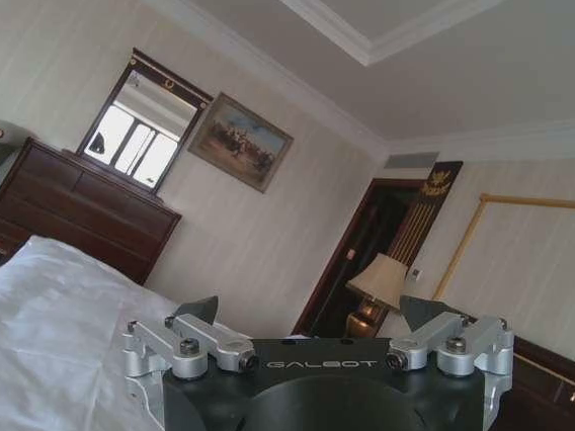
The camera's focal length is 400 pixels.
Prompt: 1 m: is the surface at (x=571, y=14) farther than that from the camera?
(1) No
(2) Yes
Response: 2

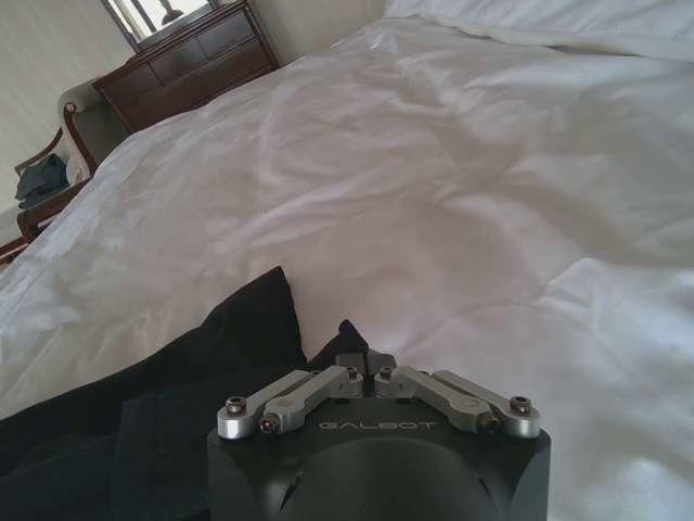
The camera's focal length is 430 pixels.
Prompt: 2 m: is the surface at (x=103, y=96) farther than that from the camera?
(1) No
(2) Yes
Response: 2

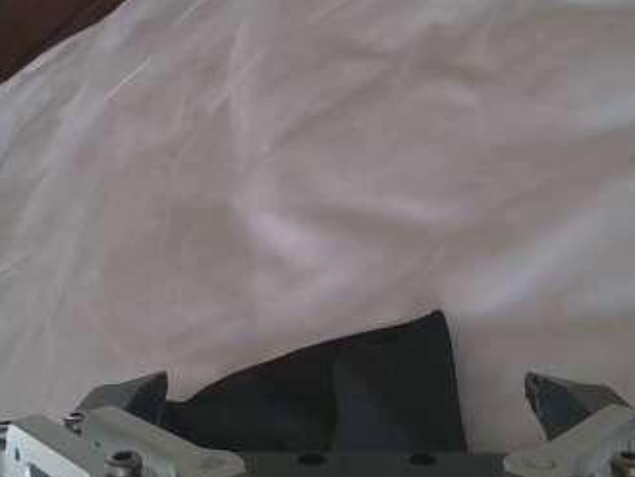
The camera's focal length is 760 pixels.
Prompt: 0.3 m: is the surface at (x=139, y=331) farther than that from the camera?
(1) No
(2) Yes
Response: 2

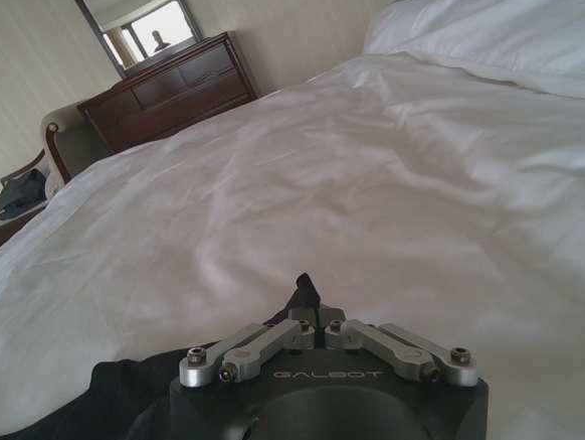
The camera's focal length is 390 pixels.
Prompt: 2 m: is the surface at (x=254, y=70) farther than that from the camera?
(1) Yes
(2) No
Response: 1

